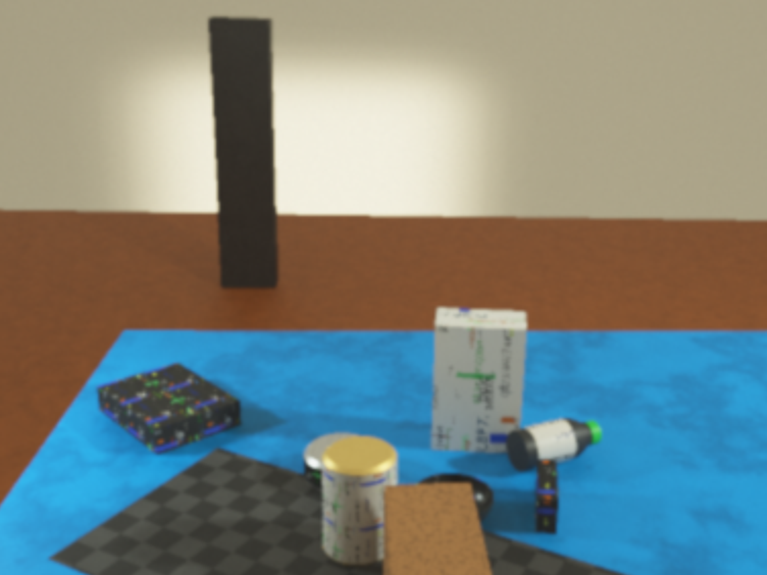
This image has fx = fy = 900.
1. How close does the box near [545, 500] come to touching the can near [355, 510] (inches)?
6
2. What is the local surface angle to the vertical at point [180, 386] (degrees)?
90
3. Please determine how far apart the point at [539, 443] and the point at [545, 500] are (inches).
5
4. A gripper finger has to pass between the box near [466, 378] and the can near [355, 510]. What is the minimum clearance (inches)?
7
